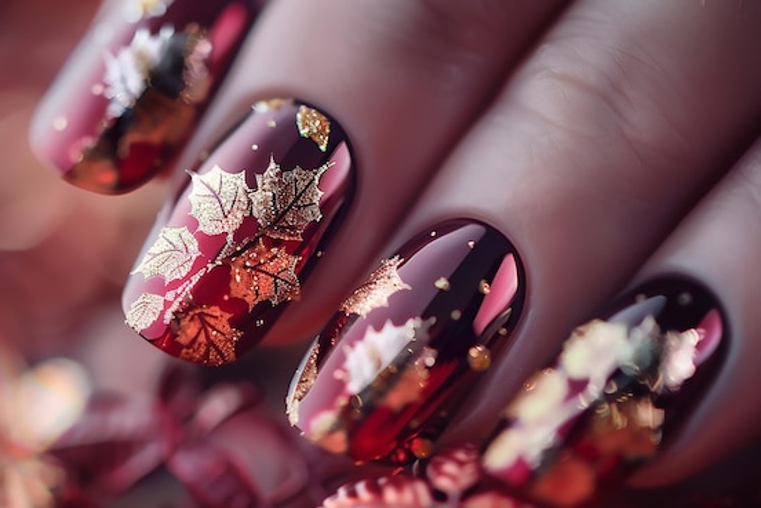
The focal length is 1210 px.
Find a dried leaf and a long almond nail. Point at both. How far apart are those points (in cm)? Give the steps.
Dried leaf: pixel (372, 507), depth ≈ 7.5 cm
Long almond nail: pixel (243, 235), depth ≈ 7.2 cm
Gap across the image ≈ 1.8 cm
Depth gap = 7.5 − 7.2 = 0.3 cm
Total distance = √(gap across the image² + depth gap²) = √(1.8² + 0.3²) = 1.8 cm
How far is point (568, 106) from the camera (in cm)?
7.9
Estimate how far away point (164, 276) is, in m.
0.072
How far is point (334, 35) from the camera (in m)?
0.080
